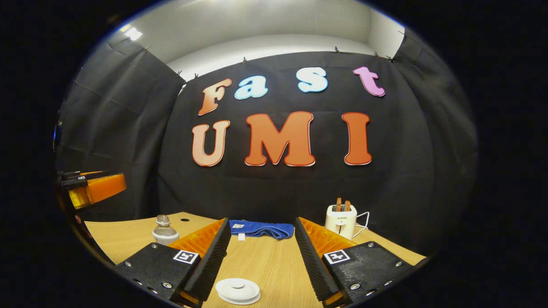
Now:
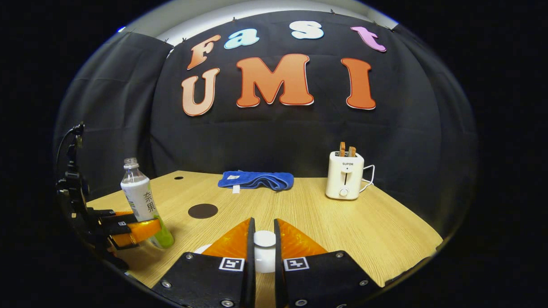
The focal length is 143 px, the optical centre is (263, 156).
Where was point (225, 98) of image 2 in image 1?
[234, 153]
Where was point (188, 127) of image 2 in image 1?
[197, 175]
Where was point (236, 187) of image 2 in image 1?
[241, 235]
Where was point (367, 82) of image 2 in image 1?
[365, 136]
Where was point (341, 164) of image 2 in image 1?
[336, 219]
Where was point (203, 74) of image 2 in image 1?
[214, 125]
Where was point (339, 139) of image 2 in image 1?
[337, 193]
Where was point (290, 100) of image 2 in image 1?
[293, 161]
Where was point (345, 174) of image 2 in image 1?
[340, 226]
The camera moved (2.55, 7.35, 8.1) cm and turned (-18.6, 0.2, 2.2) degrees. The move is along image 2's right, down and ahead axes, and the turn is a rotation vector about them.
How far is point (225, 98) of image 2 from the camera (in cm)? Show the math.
Same point in image 1: (234, 153)
Lens distortion: too large to triangulate
Depth by eye ≈ 67.4 cm
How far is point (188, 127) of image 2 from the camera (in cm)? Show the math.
Same point in image 1: (197, 175)
Lens distortion: too large to triangulate
Depth by eye ≈ 76.8 cm
